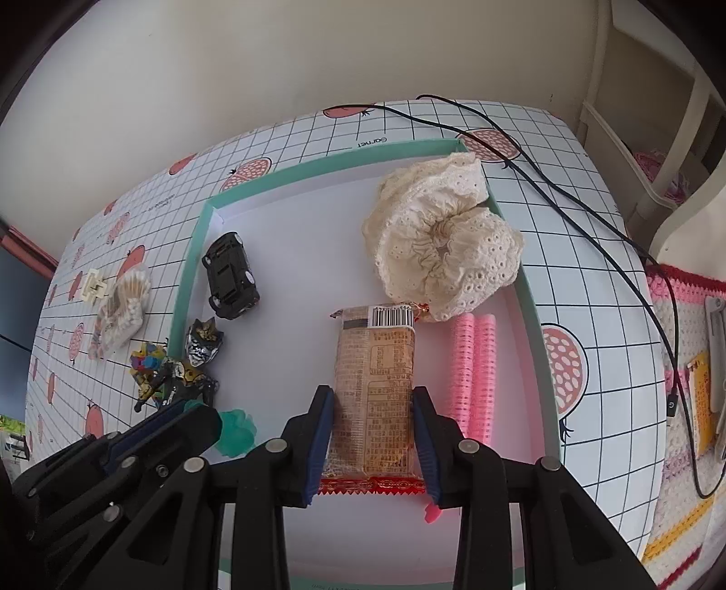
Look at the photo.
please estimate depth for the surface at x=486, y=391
12.1 cm.

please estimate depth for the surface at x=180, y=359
16.2 cm.

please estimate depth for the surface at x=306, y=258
19.3 cm.

